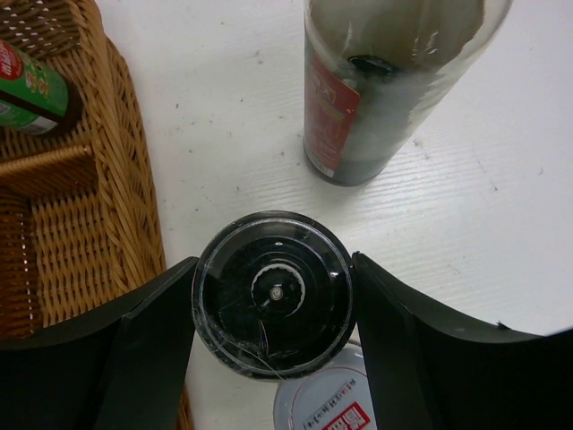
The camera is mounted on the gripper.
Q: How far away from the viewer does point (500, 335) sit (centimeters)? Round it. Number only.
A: 6
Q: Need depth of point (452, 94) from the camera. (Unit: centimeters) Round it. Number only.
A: 28
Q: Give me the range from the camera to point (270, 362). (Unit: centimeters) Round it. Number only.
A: 12
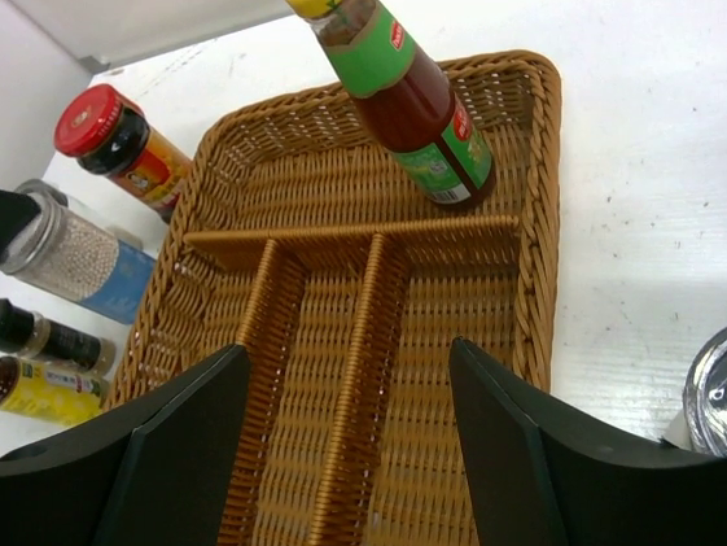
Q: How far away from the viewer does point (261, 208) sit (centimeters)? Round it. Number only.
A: 45
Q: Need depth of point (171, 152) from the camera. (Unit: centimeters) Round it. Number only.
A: 44
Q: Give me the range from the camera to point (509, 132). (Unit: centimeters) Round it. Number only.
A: 36
